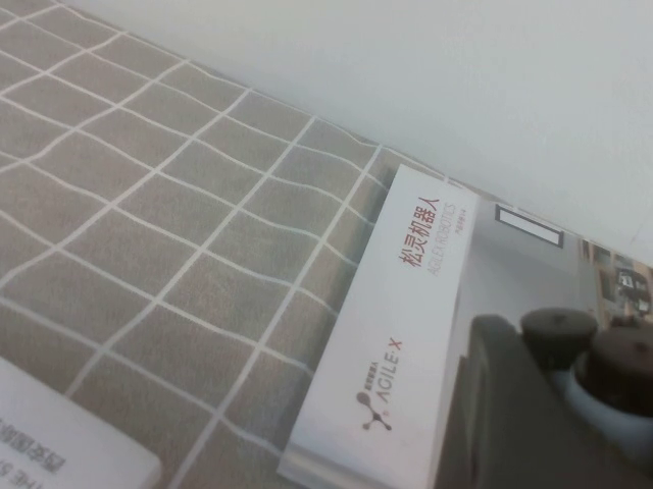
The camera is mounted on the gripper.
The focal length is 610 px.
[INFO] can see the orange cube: No.
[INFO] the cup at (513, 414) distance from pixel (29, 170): Not in frame.
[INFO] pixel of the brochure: (408, 337)
